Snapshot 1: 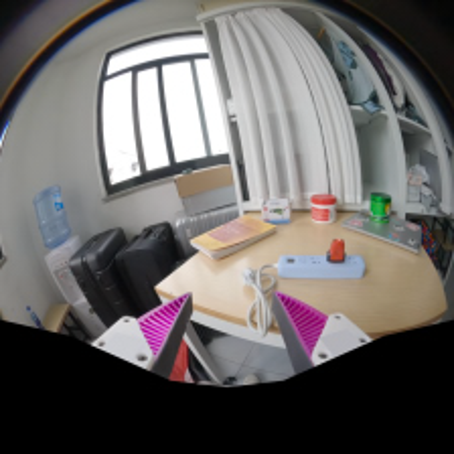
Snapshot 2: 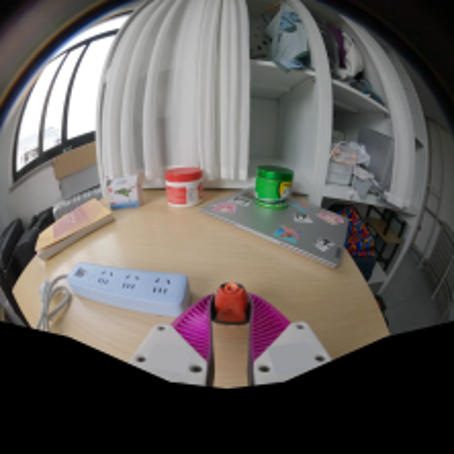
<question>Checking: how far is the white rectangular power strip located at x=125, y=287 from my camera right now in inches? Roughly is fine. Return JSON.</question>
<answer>{"answer_in": 7}</answer>
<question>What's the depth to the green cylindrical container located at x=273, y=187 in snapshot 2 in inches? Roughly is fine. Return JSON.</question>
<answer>{"answer_in": 15}</answer>
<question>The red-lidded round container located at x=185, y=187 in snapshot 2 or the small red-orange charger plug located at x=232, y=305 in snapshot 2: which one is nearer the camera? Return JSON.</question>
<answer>{"answer": "small red-orange charger plug"}</answer>
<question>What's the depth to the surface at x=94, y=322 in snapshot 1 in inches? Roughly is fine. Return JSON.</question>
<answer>{"answer_in": 28}</answer>
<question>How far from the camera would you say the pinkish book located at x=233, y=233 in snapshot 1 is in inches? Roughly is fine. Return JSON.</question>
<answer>{"answer_in": 22}</answer>
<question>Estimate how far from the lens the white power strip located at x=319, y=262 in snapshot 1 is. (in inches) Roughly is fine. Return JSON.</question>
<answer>{"answer_in": 12}</answer>
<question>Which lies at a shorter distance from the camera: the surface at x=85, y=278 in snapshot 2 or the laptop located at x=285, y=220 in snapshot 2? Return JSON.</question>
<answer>{"answer": "surface at x=85, y=278 in snapshot 2"}</answer>
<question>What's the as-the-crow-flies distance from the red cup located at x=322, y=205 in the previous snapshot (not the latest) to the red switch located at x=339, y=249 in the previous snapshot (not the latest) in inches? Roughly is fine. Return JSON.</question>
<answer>{"answer_in": 12}</answer>
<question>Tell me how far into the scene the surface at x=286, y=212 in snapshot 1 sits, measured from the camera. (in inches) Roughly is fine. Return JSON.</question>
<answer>{"answer_in": 24}</answer>
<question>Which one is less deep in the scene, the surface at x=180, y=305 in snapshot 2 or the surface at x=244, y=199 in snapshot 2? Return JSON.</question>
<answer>{"answer": "surface at x=180, y=305 in snapshot 2"}</answer>
